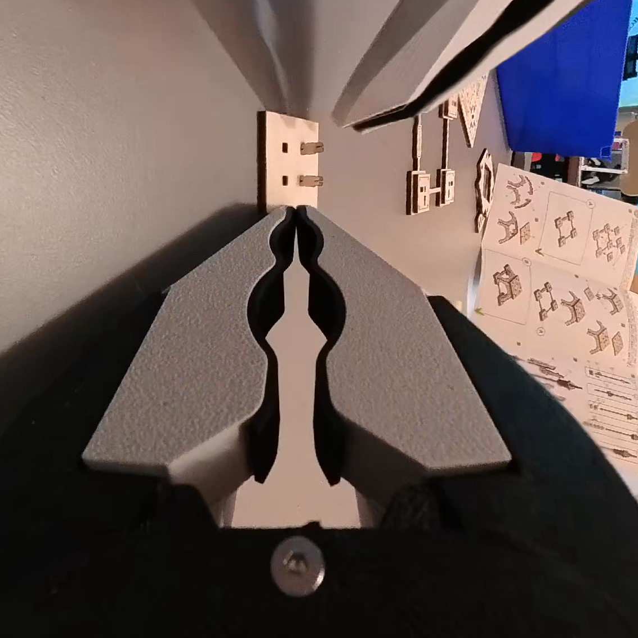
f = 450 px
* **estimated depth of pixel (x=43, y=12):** 7.4 centimetres
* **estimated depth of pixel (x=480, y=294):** 44.0 centimetres
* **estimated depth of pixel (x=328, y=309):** 10.2 centimetres
